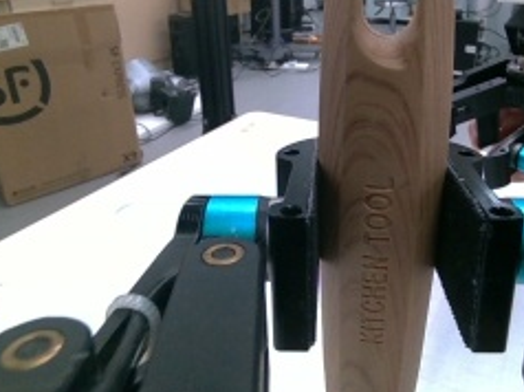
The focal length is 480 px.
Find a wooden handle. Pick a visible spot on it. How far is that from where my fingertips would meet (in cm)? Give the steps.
Where the fingertips would meet: at (368, 187), depth ≈ 11.4 cm
Wooden handle: at (384, 113), depth ≈ 8.6 cm
Forward = object depth - fingertip depth = 8.6 - 11.4 = -2.8 cm
Right of the fingertips ≈ 0.0 cm
Down from the fingertips ≈ -1.5 cm
Straight-line distance = sqrt(forward^2 + right^2 + down^2) = sqrt((-2.8)^2 + 0.0^2 + (-1.5)^2) = 3.2 cm
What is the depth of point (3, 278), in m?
0.398
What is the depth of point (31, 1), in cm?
249.1
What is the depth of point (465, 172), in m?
0.092
